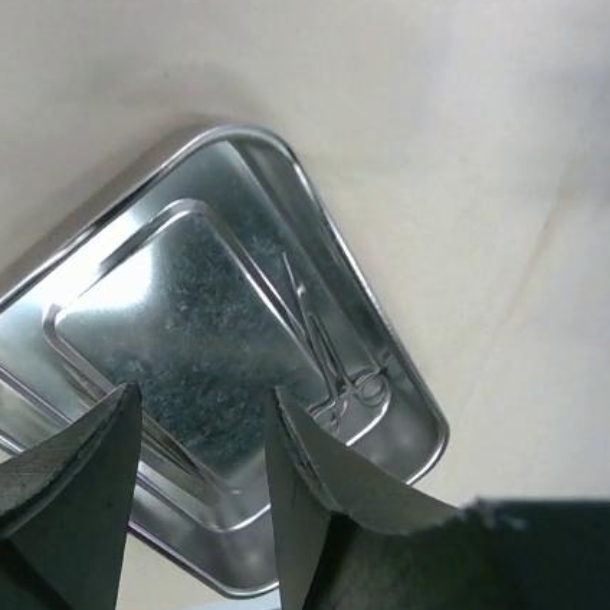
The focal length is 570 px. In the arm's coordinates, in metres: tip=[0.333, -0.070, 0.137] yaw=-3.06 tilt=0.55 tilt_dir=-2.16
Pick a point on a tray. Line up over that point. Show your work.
Tray: pixel (213, 288)
Going straight down, the gripper lands at: (122, 256)
Gap right in the picture ~ 0.042 m
Gap up in the picture ~ -0.021 m
Picture right, in the arm's axes = (cos(yaw), sin(yaw)) = (cos(-3.06), sin(-3.06)) = (-0.997, -0.082)
Picture up, in the arm's axes = (-sin(yaw), cos(yaw)) = (0.082, -0.997)
Move = gap right * picture right + gap up * picture up = 0.042 * (-0.997, -0.082) + (-0.021) * (0.082, -0.997) = (-0.044, 0.017) m
Target = tip + move = (0.333, -0.070) + (-0.044, 0.017) = (0.289, -0.053) m
Distance to move = sqrt((-0.044)**2 + 0.017**2) = 0.047 m
Already lined up (within 0.02 m)? 0.047 >= 0.02, so no
